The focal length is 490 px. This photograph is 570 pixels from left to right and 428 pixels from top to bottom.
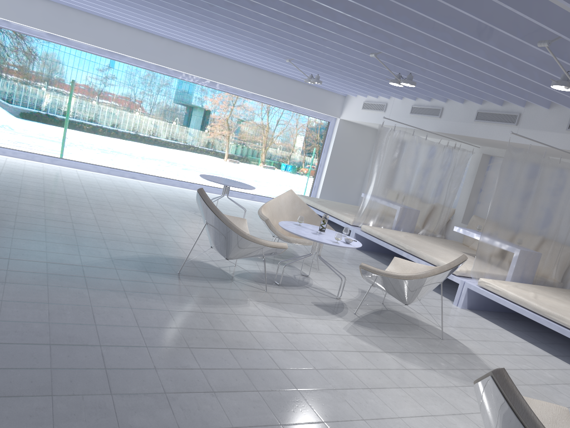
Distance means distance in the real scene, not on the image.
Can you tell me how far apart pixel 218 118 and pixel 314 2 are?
6.64 meters

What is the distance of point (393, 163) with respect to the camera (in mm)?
7380

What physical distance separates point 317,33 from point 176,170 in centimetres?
614

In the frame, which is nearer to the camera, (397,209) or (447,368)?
(447,368)

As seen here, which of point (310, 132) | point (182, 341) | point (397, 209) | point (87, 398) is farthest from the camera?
point (310, 132)

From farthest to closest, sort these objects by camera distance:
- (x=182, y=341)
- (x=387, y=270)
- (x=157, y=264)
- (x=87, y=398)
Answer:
(x=387, y=270)
(x=157, y=264)
(x=182, y=341)
(x=87, y=398)

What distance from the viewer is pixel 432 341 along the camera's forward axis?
413 centimetres

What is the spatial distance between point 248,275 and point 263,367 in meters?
1.80

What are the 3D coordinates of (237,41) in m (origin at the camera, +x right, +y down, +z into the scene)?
(-0.67, -2.43, 6.97)

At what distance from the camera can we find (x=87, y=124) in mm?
9672

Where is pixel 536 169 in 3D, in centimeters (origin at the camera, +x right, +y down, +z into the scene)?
(283, -50, 554)

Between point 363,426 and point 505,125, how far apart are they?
17.1 ft

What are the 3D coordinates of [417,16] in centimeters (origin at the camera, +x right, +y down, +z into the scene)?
(108, -162, 405)

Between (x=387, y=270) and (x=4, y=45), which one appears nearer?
(x=387, y=270)

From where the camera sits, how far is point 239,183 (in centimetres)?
724

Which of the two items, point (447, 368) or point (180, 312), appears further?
point (447, 368)

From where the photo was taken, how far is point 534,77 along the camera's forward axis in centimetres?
479

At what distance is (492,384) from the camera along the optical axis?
1.66 meters

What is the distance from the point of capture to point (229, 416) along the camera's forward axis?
2.33 m

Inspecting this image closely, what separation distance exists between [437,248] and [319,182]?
161 inches

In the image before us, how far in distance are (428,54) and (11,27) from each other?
20.2 ft

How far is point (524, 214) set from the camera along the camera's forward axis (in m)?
5.62

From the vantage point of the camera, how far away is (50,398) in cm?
213
